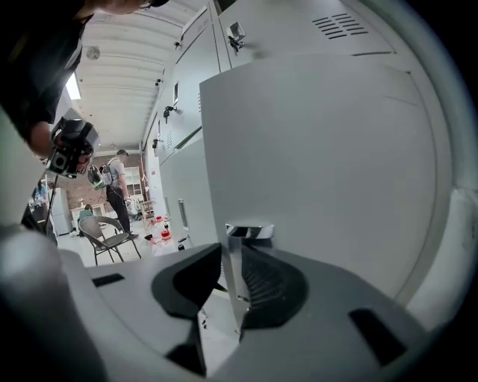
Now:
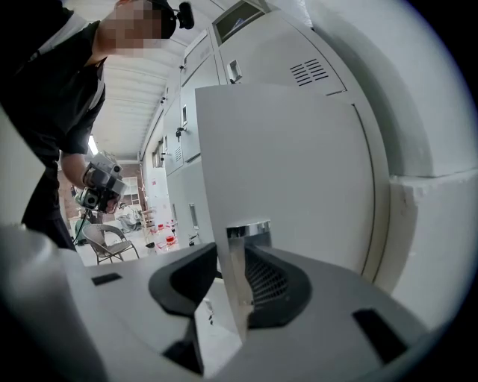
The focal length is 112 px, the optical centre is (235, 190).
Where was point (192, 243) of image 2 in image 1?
[181, 247]
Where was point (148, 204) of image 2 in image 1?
[149, 195]
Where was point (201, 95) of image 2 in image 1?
moved
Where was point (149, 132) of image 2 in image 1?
[150, 121]
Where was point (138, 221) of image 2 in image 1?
[139, 211]
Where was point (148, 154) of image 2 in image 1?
[149, 144]
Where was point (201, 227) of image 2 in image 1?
[191, 230]
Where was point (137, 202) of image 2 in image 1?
[139, 192]
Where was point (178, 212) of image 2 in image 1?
[170, 207]
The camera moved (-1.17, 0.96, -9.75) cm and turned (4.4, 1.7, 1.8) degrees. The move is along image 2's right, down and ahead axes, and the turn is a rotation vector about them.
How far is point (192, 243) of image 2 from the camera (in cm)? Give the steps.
Same point in image 1: (181, 247)
Lens distortion: too large to triangulate
Depth by eye ≈ 41.5 cm
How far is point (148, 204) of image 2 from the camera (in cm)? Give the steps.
Same point in image 1: (149, 195)
Lens distortion: too large to triangulate
Depth by eye ≈ 228.5 cm
